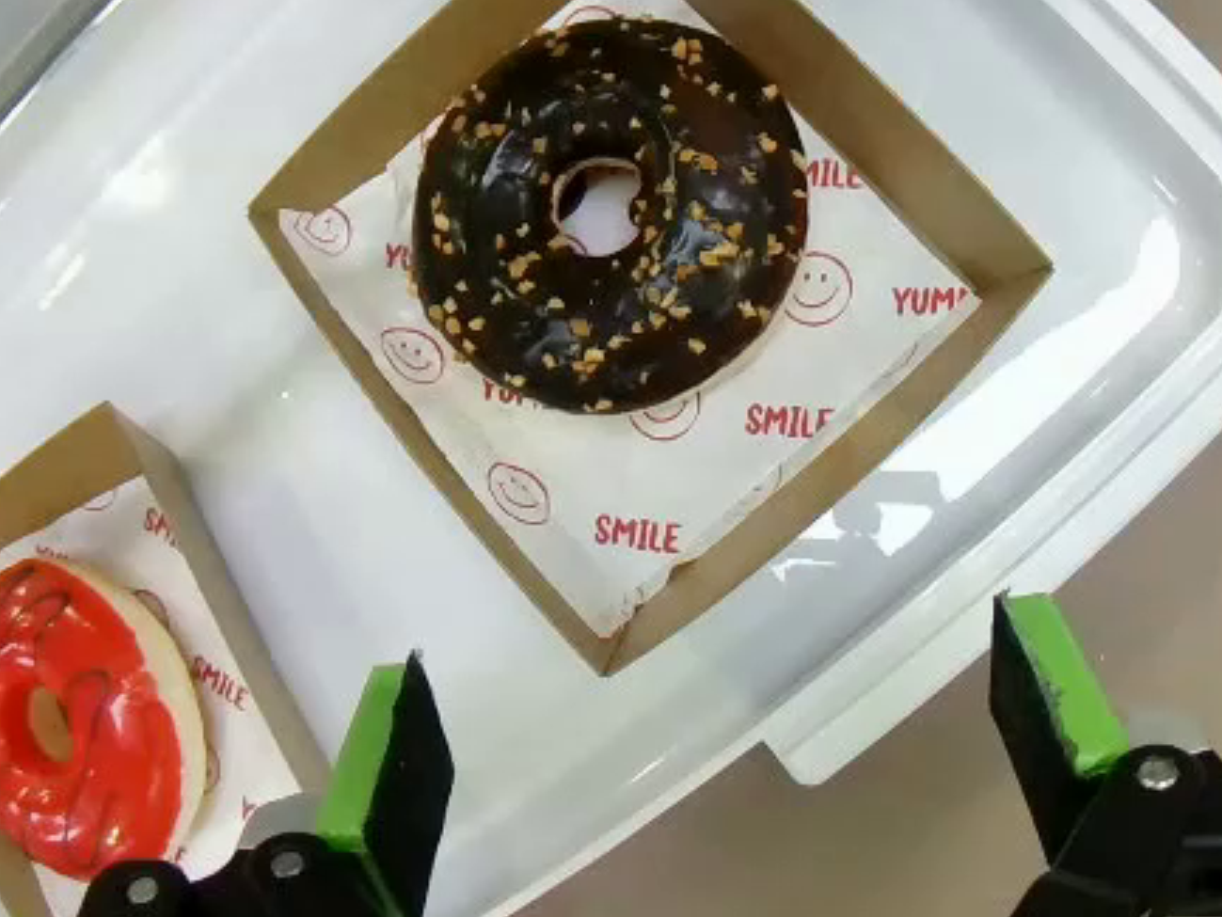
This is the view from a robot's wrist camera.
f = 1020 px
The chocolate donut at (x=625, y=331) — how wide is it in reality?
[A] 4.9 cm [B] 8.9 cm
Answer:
B
